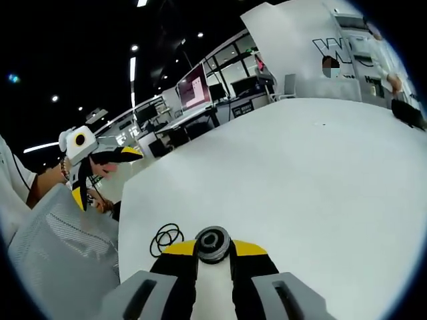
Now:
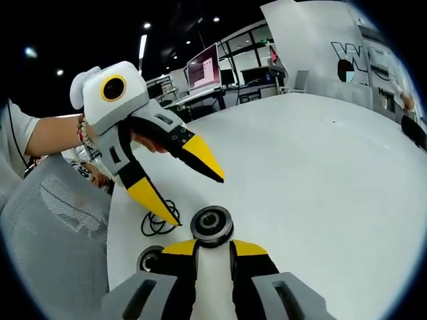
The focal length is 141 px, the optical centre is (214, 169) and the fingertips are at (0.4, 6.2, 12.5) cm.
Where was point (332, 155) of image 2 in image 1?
[324, 159]
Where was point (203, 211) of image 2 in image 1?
[204, 231]
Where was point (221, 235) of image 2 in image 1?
[220, 252]
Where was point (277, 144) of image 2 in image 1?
[269, 157]
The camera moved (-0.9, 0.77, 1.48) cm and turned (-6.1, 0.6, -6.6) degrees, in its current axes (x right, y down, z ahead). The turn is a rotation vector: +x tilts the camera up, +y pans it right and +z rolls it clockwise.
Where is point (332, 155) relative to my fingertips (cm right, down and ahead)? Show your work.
Match in image 1: (324, 159)
Lens distortion: too large to triangulate
Depth by eye ≈ 18.5 cm
Right of the camera ≈ 20.9 cm
Down from the camera ≈ -2.5 cm
Offset = (right, down, depth) − fingertips = (20.9, -2.5, 18.5) − (0.4, 6.2, 12.5) = (20.5, -8.7, 6.0) cm
If I closed now, would that point be between the fingertips? no
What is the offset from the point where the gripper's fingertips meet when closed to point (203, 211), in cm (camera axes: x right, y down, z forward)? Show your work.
Match in image 1: (204, 231)
Lens distortion: small
Corrected for the turn = (204, 231) rotated by (6.1, -0.6, 6.6) degrees = (197, 212)
Parallax in x = 197 − 203 = -6 px, too small to triangulate
Depth by eye ≈ 14.4 cm
Right of the camera = (x − centre x) × depth / focal length = (203 − 214) × 14.4 / 141 = -1.1 cm
Down from the camera = (y − centre y) × depth / focal length = (211 − 169) × 14.4 / 141 = 4.3 cm
Offset = (right, down, depth) − fingertips = (-1.1, 4.3, 14.4) − (0.4, 6.2, 12.5) = (-1.5, -1.9, 1.9) cm
If I closed now, would that point be between the fingertips? no
